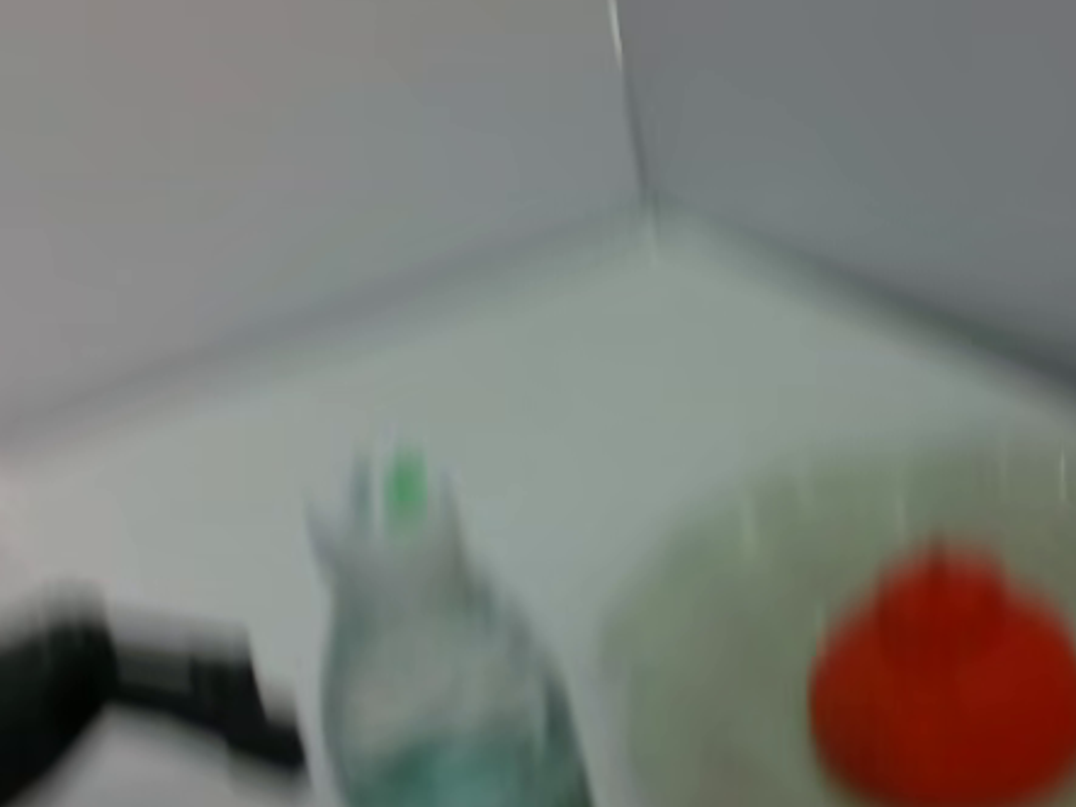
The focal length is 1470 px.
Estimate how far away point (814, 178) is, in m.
0.78
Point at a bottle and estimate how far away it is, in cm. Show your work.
Position in the image: (452, 742)
Opposite edges: (330, 757), (561, 689)
Size in the image = sqrt((561 - 330)^2 + (757 - 689)^2) = 241 px
Real size ≈ 5.8 cm
Depth = focal length * real size / size in the image = 1470 * 5.8 / 241 = 35.4 cm
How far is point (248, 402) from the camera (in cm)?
69.8
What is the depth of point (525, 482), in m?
0.61
